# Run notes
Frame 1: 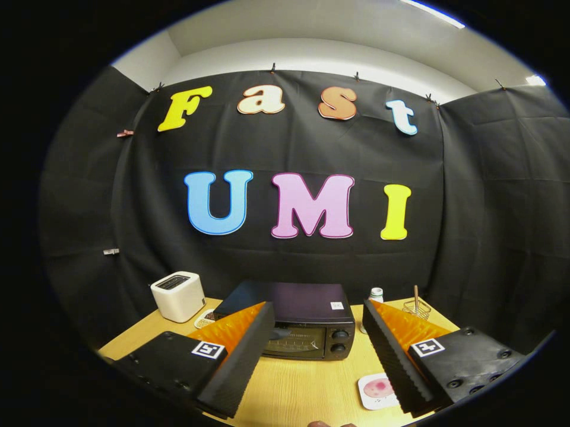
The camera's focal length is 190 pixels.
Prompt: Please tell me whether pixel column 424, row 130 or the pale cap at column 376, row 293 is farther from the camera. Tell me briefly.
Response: Pixel column 424, row 130, it's more distant.

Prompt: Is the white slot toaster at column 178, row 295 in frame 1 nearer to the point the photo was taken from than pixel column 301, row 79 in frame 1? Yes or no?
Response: Yes.

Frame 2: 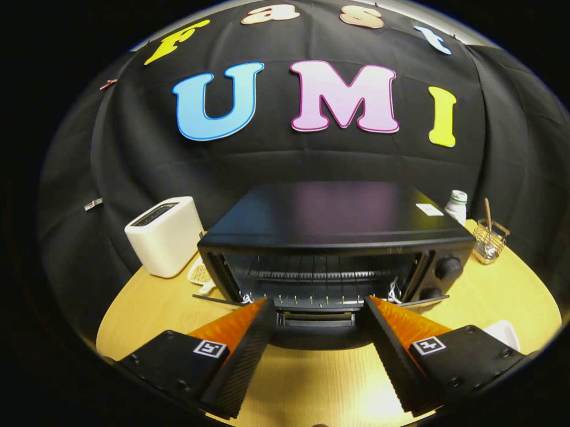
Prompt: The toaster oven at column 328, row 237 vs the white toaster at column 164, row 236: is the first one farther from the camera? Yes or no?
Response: No.

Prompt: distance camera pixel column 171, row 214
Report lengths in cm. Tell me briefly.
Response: I'd say 40.4 centimetres.

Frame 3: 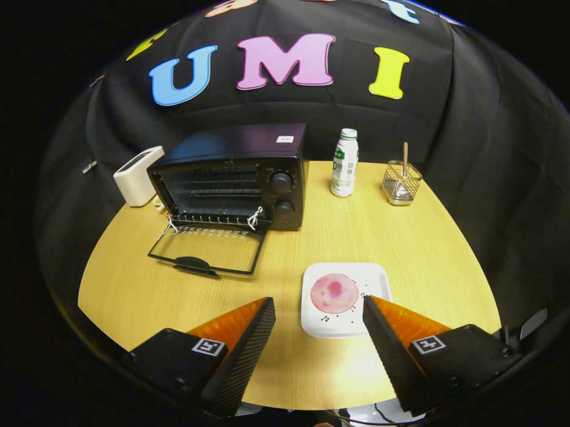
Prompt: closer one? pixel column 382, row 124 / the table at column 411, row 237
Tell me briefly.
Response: Pretty sure it's the table at column 411, row 237.

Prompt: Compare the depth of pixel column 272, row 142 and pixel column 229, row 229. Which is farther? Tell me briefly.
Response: Looks like pixel column 229, row 229.

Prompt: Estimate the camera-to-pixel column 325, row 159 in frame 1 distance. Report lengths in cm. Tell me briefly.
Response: Roughly 84.8 centimetres from the viewpoint.

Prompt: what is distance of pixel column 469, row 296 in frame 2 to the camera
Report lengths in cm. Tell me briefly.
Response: 21.9 centimetres, roughly.

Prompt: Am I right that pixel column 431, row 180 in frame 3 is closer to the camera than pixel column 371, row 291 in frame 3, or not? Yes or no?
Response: No.

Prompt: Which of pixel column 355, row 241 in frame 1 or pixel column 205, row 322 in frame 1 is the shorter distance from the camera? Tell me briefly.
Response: Pixel column 205, row 322 in frame 1.

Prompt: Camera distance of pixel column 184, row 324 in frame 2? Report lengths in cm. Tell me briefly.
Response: Looks like 28.0 centimetres.

